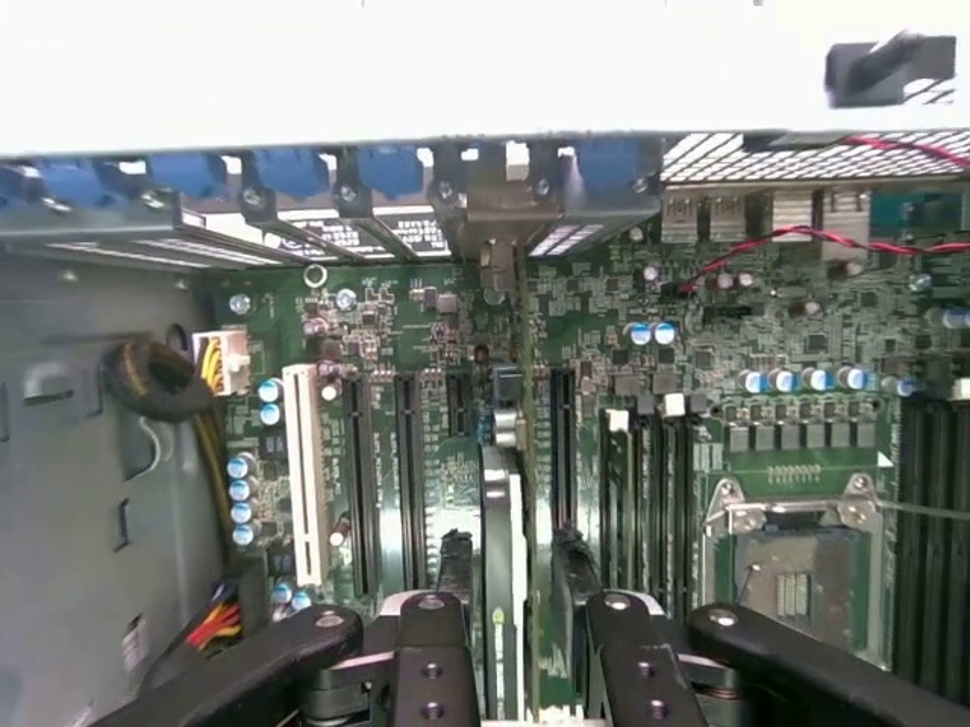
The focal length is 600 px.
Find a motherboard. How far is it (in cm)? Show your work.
Position in the image: (688, 417)
Endpoints: (233, 498), (958, 410)
Size in the image = sqrt((958 - 233)^2 + (498 - 410)^2) = 730 px
Real size: about 29.4 cm
Distance = focal length * real size / size in the image = 600 * 29.4 / 730 = 24.2 cm
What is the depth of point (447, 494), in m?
0.24
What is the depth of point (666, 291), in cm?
23.6
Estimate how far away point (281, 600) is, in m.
0.24
